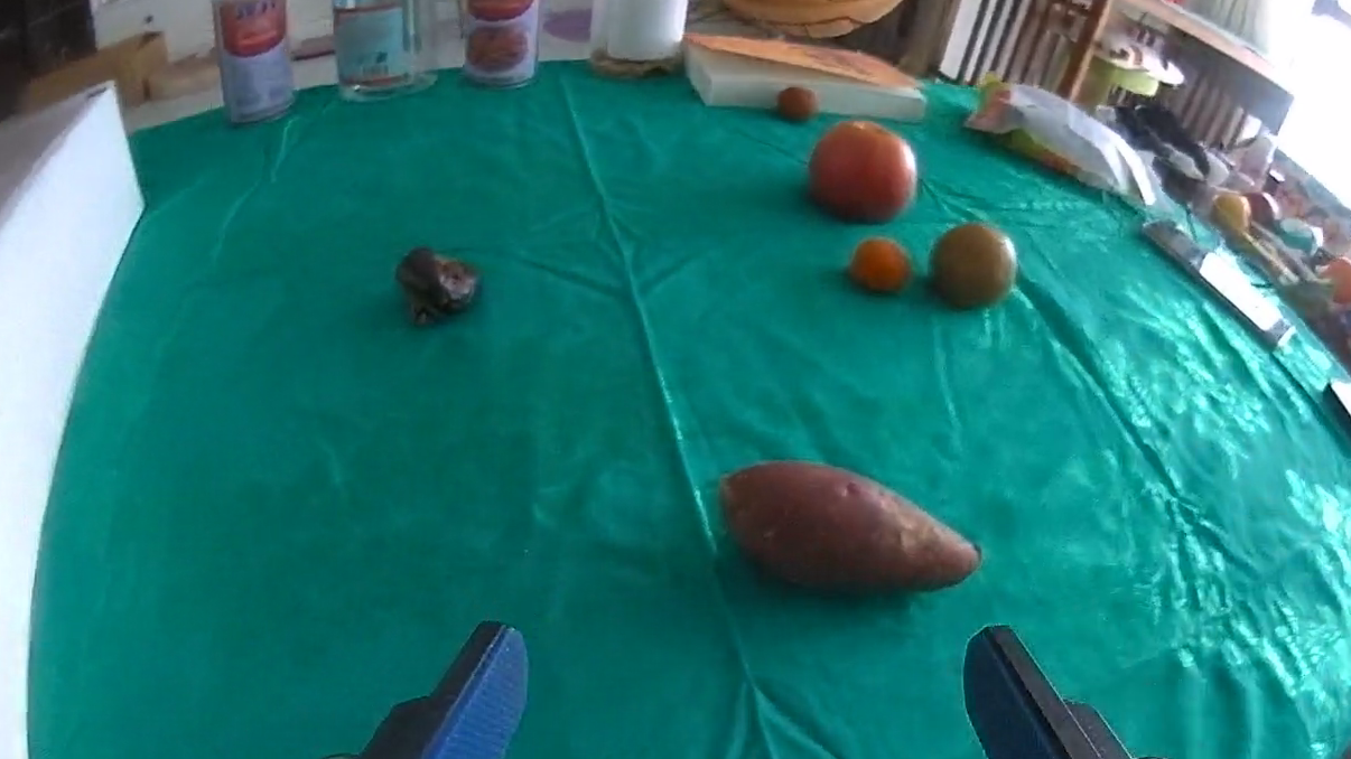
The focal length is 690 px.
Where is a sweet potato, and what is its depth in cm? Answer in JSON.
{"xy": [840, 539], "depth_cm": 20.9}
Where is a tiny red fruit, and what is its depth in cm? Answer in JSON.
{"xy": [798, 102], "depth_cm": 49.8}
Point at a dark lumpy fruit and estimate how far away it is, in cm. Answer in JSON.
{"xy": [437, 281], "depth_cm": 27.0}
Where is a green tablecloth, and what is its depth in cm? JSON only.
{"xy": [415, 516], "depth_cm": 22.2}
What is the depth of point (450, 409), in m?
0.256
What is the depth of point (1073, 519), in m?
0.275
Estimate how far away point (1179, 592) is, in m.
0.257
